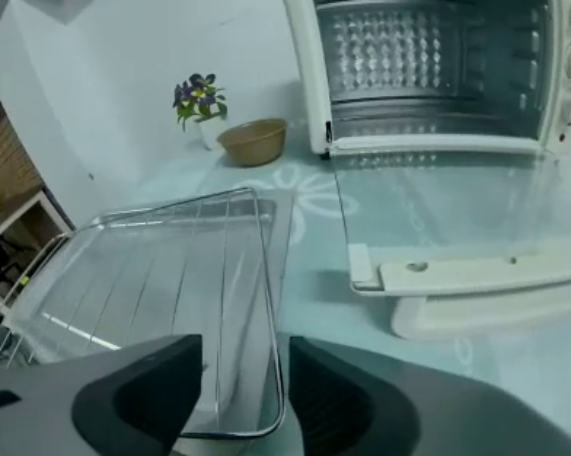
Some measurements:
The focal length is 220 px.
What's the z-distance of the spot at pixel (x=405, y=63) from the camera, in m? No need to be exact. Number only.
0.36
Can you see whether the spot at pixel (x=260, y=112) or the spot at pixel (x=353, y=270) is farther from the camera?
spot at pixel (x=260, y=112)
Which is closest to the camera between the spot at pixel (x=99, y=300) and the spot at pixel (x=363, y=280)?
spot at pixel (x=363, y=280)
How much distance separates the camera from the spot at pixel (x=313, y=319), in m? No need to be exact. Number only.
0.14
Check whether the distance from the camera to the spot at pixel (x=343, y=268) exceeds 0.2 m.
No
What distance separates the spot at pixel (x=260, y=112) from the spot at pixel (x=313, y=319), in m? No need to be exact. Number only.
0.61
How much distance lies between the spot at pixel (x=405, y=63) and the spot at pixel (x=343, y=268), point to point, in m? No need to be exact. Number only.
0.45
